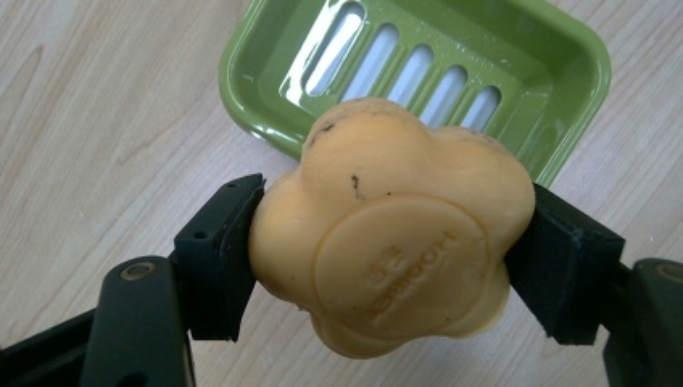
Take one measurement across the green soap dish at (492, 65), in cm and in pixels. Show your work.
True size ≈ 13.1 cm
Endpoints: (222, 57), (603, 99)
Size in the image = √((603 − 222)² + (99 − 57)²) = 383 px
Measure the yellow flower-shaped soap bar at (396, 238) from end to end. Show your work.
True size ≈ 6.1 cm
Endpoints: (266, 192), (507, 278)
Size in the image = √((507 − 266)² + (278 − 192)²) = 256 px
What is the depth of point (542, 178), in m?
0.125
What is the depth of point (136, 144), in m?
0.163
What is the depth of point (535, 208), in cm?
7.6
